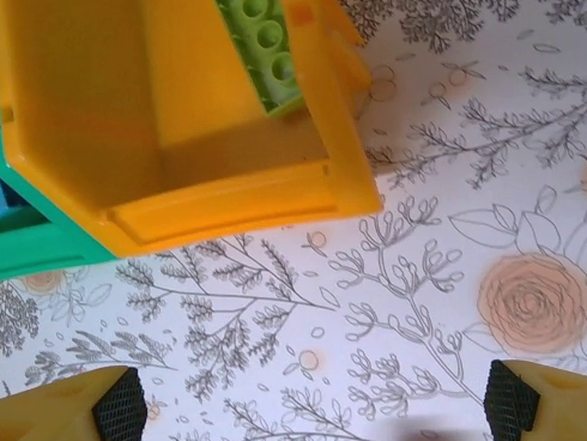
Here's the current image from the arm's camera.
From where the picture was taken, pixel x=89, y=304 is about 263 mm away.
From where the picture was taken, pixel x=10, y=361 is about 290 mm away.
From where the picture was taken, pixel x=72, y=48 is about 192 mm away.
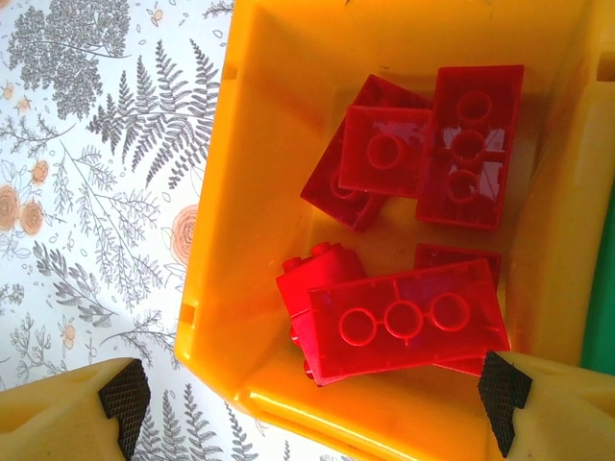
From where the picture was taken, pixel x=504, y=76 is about 130 mm away.
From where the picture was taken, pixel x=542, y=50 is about 125 mm away.
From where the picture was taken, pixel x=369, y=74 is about 171 mm away.
